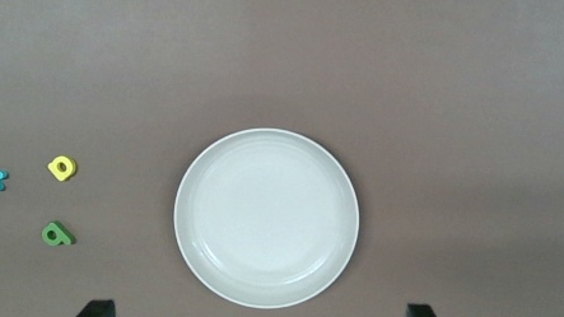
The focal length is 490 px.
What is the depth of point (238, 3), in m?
0.528
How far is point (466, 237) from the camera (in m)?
0.546
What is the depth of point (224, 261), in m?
0.553
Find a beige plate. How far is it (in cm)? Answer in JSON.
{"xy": [266, 219], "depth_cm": 54.7}
